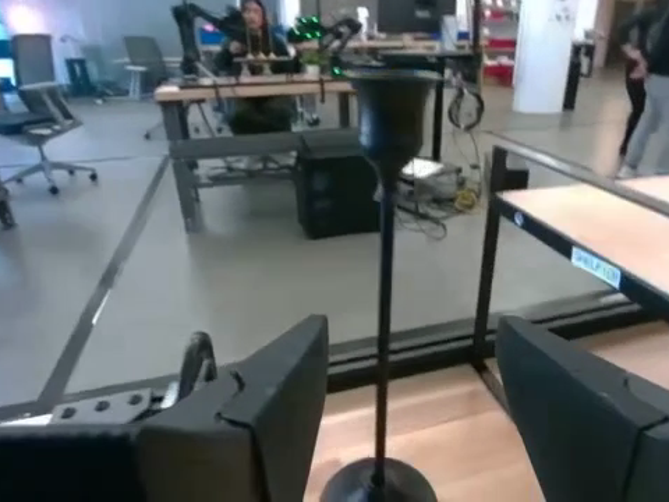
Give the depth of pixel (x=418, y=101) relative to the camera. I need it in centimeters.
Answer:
27.8 cm.
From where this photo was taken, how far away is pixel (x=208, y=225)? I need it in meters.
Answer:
2.924 m.
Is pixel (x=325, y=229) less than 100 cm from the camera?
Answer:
No.
